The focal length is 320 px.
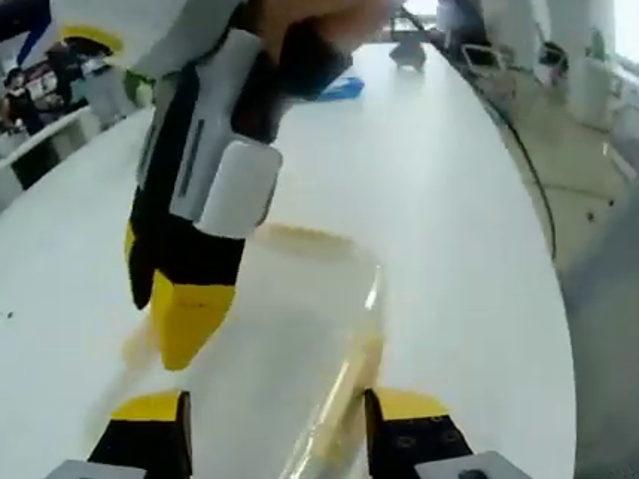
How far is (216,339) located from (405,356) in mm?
139

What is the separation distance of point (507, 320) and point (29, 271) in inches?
23.35

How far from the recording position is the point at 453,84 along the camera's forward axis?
0.71 metres

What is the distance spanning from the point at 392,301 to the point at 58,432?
29.5 centimetres

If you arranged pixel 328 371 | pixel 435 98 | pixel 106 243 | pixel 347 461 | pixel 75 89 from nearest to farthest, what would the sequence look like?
pixel 347 461, pixel 328 371, pixel 106 243, pixel 435 98, pixel 75 89

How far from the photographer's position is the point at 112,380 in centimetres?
19.6

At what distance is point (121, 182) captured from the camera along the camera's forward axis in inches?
19.50

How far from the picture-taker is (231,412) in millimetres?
177

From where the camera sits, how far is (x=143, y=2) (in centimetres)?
5.8

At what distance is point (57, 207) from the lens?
0.49 metres

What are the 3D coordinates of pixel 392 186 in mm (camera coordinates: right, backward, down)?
(84, -352, -60)

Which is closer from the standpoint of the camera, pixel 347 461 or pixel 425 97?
pixel 347 461

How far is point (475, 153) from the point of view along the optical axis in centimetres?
39.6

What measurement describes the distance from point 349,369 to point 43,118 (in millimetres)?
3554

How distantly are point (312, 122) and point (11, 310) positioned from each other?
1.911 feet

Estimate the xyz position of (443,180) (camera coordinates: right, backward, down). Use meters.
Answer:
(0.147, -0.351, -0.069)

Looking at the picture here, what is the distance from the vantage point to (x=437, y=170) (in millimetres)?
372

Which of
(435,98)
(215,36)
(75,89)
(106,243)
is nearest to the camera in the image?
(215,36)

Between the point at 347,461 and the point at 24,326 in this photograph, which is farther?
the point at 24,326

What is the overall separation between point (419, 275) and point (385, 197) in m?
0.12

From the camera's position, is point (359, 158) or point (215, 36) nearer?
point (215, 36)

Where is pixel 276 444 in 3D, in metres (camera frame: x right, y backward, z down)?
(-0.022, -0.160, 0.122)

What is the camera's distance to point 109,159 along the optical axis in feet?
2.07
